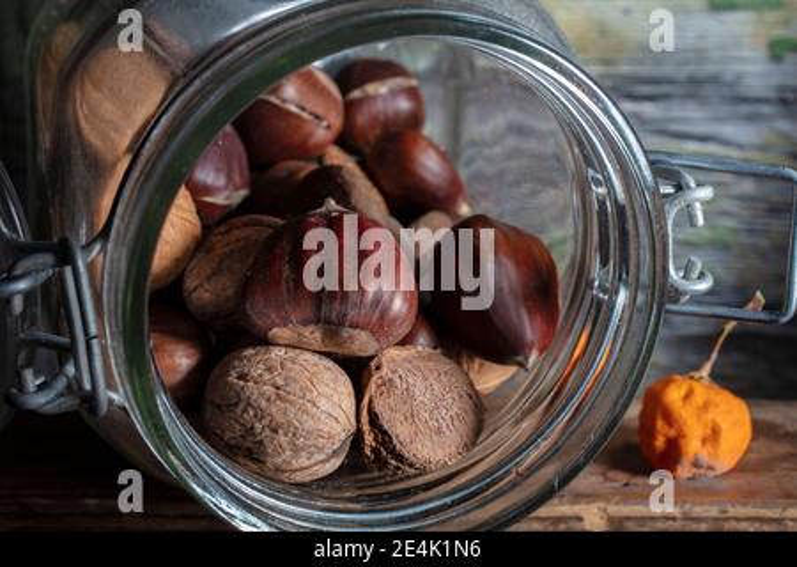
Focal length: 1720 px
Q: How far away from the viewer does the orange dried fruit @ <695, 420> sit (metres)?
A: 0.402
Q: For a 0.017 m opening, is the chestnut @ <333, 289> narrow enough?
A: No.
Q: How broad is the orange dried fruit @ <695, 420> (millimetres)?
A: 27
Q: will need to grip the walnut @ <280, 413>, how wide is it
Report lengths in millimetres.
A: 31
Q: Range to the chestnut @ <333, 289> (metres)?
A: 0.342
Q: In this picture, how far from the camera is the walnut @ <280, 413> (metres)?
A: 0.341
